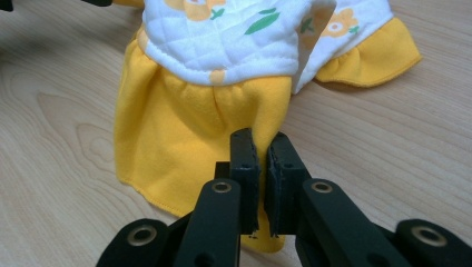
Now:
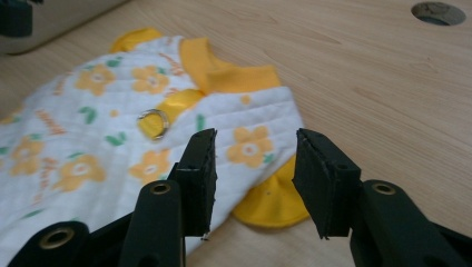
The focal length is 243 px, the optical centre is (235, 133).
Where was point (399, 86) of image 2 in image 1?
out of view
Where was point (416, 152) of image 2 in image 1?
[441, 52]
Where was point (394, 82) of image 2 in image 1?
out of view
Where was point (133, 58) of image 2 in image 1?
out of view
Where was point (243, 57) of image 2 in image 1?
out of view
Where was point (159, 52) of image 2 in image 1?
out of view
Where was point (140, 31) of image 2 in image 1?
out of view
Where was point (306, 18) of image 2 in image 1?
out of view
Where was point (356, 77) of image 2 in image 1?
out of view
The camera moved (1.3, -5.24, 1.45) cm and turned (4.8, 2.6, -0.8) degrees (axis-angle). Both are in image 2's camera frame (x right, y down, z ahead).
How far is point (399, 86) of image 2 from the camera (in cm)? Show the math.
In image 1: out of view, so can't triangulate
Depth by eye ≈ 19.7 cm
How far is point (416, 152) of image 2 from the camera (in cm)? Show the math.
In image 1: (441, 52)
Lens distortion: small
With the camera's turn undone = (441, 52) rotated by (-4.8, -2.6, 0.8) degrees = (419, 79)
Parallax in y = 79 − 152 = -73 px
Pixels from centre = 79 − 133 = -54 px
Depth = (focal length × move down − pixels from centre × move ahead) ÷ parallax = (243 × (-5.24) − (-54) × 1.45) ÷ (-73) = (-1273.32 − (-78.3)) ÷ (-73) = -1195.02 ÷ (-73) = 16.4 cm
